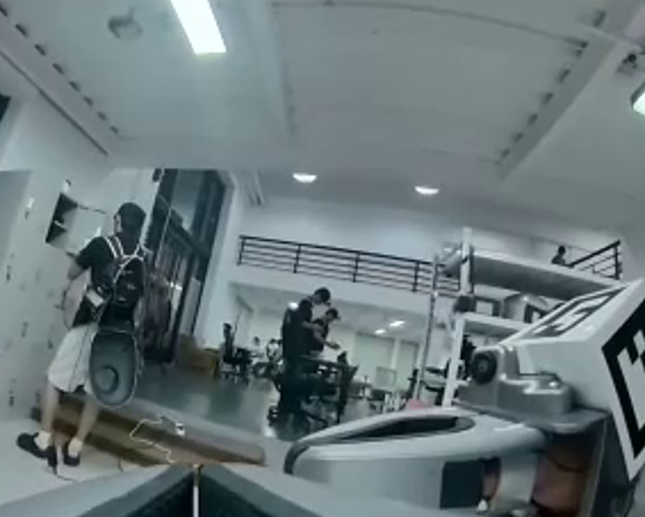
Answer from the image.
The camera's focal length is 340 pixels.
Say the depth of the spot at (279, 115). Answer in m.
2.57 m.
Check: the spot at (249, 121) nearer than 6.9 m to camera?
Yes.
Could you estimate how much farther the spot at (297, 363) is from the camera than the spot at (301, 71)? Answer in m.
1.08 m.
Of the spot at (26, 171) and the spot at (463, 181), which is a longer way from the camera?
The spot at (463, 181).
